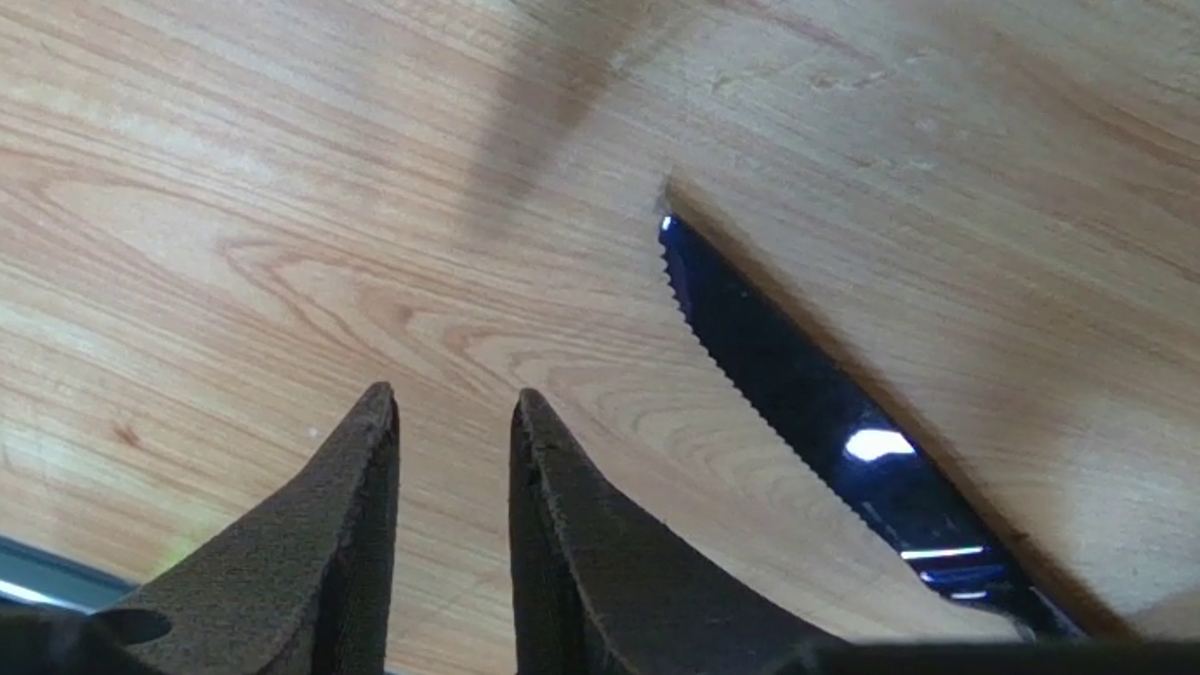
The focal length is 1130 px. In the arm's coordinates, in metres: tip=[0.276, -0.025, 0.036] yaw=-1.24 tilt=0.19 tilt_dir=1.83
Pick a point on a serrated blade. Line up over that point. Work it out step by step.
Serrated blade: pixel (825, 413)
Spot straight below the gripper: (494, 243)
Offset right in the picture ≈ 0.056 m
Offset up in the picture ≈ -0.030 m
Picture right, in the arm's axes = (cos(yaw), sin(yaw)) = (cos(-1.24), sin(-1.24)) = (0.325, -0.946)
Picture up, in the arm's axes = (-sin(yaw), cos(yaw)) = (0.946, 0.325)
Move = offset right × picture right + offset up × picture up = 0.056 × (0.325, -0.946) + (-0.030) × (0.946, 0.325) = (-0.010, -0.063) m
Target = tip + move = (0.276, -0.025) + (-0.010, -0.063) = (0.266, -0.088) m
Length of the move = √((-0.010)² + (-0.063)²) = 0.064 m
Lined up already (within 0.02 m)? 0.064 ≥ 0.02, so no
